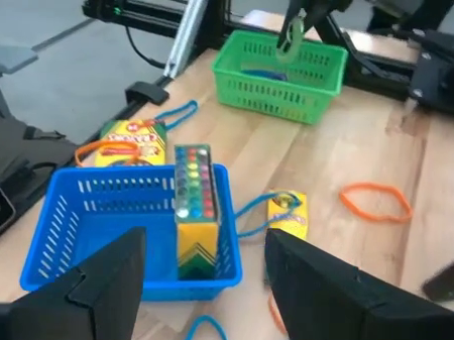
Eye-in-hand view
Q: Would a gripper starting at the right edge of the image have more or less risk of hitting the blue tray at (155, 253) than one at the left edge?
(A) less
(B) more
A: A
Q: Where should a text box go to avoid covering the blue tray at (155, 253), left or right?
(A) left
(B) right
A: B
